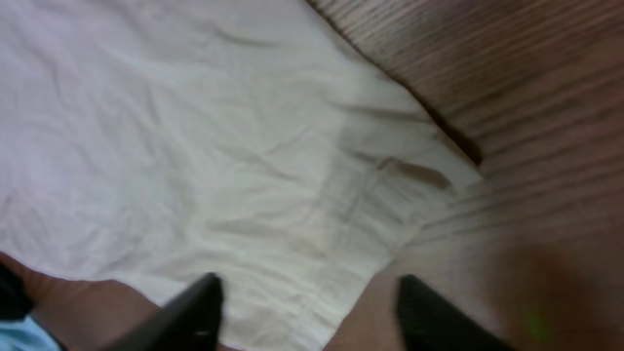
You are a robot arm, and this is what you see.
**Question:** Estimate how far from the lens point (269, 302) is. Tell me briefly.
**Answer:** 26.2 cm or so.

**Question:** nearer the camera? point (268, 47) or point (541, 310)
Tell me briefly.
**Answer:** point (268, 47)

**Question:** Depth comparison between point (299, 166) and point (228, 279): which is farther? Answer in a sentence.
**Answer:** I think point (228, 279).

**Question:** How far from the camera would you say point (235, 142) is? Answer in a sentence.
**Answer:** It's roughly 19.7 cm from the lens.

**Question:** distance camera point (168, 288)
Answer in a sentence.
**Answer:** Point (168, 288) sits about 29.8 cm away.

